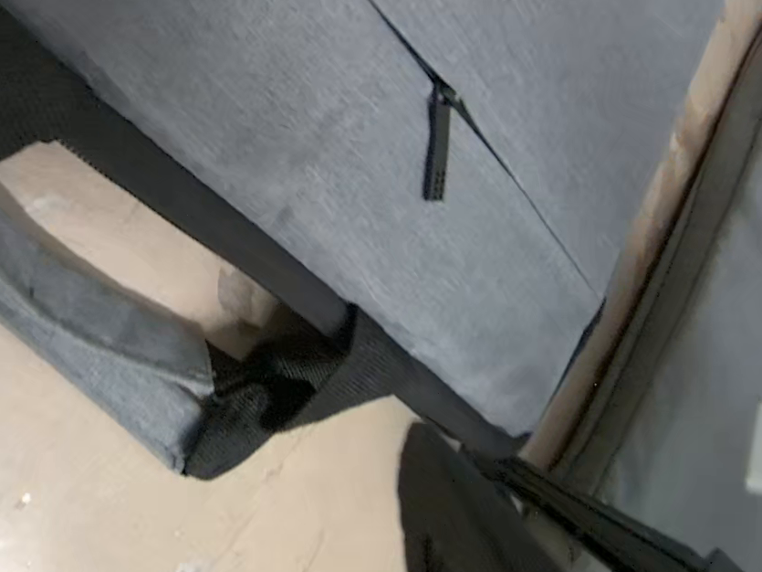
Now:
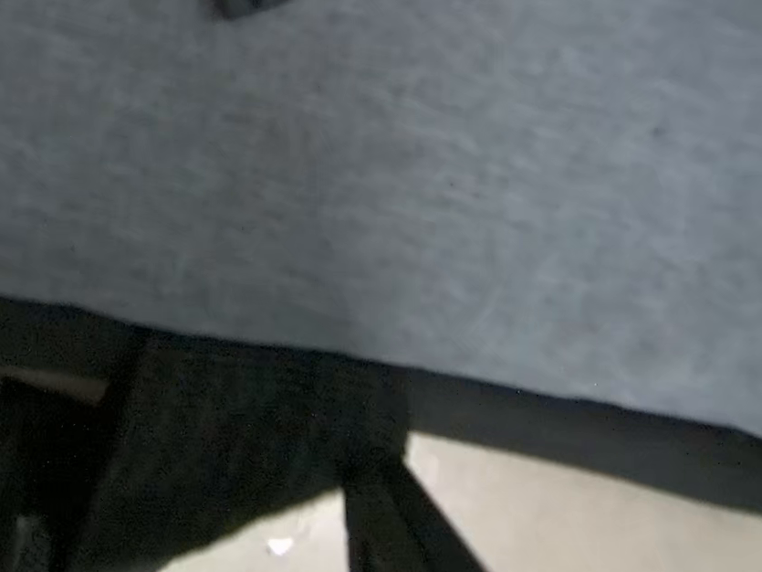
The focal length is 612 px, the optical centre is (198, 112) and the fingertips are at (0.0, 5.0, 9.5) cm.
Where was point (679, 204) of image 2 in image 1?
[497, 310]
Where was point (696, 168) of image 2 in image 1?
[503, 298]
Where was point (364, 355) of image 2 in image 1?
[403, 345]
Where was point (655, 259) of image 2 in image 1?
[487, 327]
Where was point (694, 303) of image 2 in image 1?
[491, 350]
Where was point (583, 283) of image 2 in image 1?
[470, 329]
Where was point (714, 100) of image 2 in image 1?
[513, 275]
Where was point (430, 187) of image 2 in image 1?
[451, 276]
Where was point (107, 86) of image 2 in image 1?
[394, 209]
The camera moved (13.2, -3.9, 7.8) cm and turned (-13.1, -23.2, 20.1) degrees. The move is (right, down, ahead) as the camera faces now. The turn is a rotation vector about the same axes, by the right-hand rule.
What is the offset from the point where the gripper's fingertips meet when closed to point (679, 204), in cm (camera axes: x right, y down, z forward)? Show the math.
Same point in image 1: (497, 310)
Lens distortion: small
With the camera's turn undone = (497, 310) rotated by (13.1, 23.2, -20.1) degrees = (934, 5)
Parallax in x = 934 - 679 = 255 px
Pixels from centre = 934 - 198 = 736 px
Depth = (focal length · move right - pixels from centre · move ahead) / parallax = (612 · 13.2 - 736 · 7.8) / 255 = (8078.4 - 5740.8) / 255 = 2337.6 / 255 = 9.2 cm
Right of the camera = (x - centre x) · depth / focal length = (679 - 198) · 9.2 / 612 = 7.2 cm
Down from the camera = (y - centre y) · depth / focal length = (204 - 112) · 9.2 / 612 = 1.4 cm
From the fingertips = (right, down, depth) - fingertips = (7.2, 1.4, 9.2) - (0.0, 5.0, 9.5) = (7.2, -3.6, -0.3) cm
Between the fingers? no
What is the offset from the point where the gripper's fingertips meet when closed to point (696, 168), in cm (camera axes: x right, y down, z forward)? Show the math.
Same point in image 1: (503, 298)
Lens distortion: small
With the camera's turn undone = (503, 298) rotated by (13.1, 23.2, -20.1) degrees = (942, -14)
Parallax in x = 942 - 696 = 246 px
Pixels from centre = 942 - 198 = 744 px
Depth = (focal length · move right - pixels from centre · move ahead) / parallax = (612 · 13.2 - 744 · 7.8) / 246 = (8078.4 - 5803.2) / 246 = 2275.2 / 246 = 9.2 cm
Right of the camera = (x - centre x) · depth / focal length = (696 - 198) · 9.2 / 612 = 7.5 cm
Down from the camera = (y - centre y) · depth / focal length = (168 - 112) · 9.2 / 612 = 0.8 cm
From the fingertips = (right, down, depth) - fingertips = (7.5, 0.8, 9.2) - (0.0, 5.0, 9.5) = (7.5, -4.2, -0.3) cm
Between the fingers? no
